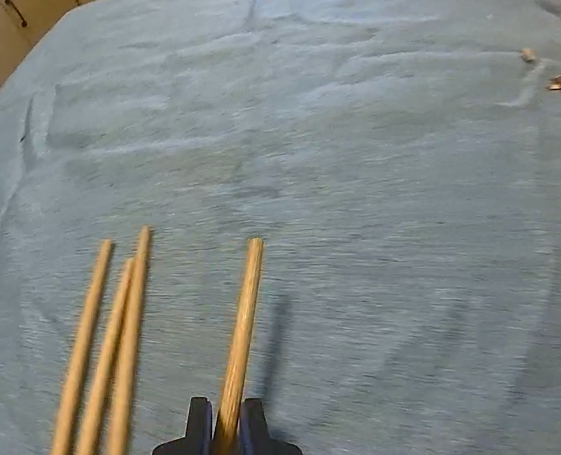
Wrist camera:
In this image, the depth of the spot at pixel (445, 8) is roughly 291 mm.
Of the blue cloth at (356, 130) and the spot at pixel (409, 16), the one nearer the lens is the blue cloth at (356, 130).
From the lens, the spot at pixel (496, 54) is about 248 mm away.
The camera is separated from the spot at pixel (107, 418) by 141 mm.
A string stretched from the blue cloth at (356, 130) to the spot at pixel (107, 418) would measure 189 mm.
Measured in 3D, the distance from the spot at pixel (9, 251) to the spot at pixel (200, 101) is 154 mm.
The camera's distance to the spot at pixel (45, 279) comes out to 187 mm.
